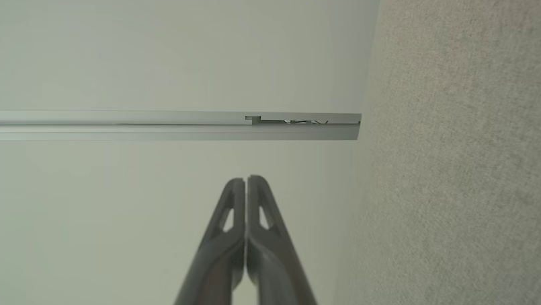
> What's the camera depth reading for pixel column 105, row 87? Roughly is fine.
approx. 0.64 metres
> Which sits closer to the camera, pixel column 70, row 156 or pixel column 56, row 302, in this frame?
pixel column 70, row 156
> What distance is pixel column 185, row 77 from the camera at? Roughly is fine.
approx. 0.64 metres
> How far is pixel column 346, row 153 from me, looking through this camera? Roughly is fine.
approx. 0.72 metres
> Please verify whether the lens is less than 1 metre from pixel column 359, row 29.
yes
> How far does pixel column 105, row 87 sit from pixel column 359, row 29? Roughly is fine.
approx. 0.50 metres
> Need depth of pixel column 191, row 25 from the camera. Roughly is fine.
approx. 0.61 metres
